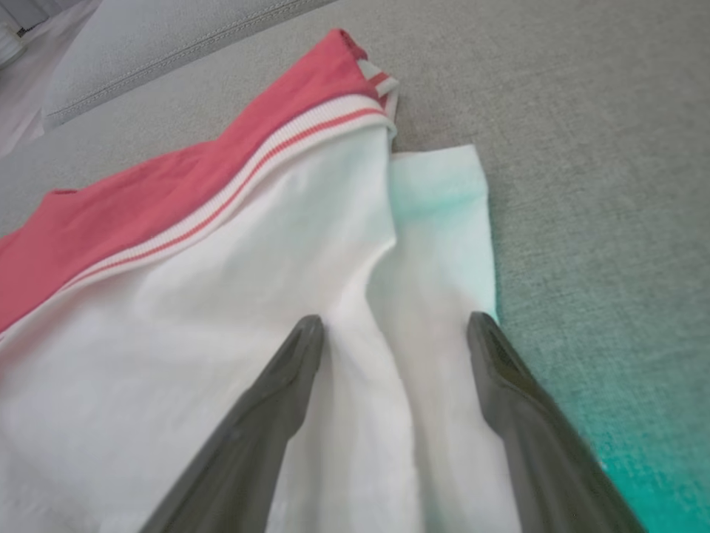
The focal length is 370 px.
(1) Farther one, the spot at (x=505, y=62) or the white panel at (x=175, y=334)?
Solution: the spot at (x=505, y=62)
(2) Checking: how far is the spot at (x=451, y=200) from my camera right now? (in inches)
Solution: about 4.4 inches
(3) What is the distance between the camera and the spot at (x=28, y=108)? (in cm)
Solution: about 183.4 centimeters
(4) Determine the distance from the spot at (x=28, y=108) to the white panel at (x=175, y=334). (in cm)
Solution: about 238.1 centimeters
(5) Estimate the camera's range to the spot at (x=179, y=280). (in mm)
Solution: about 117 millimeters
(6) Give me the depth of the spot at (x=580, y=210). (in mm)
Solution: about 103 millimeters
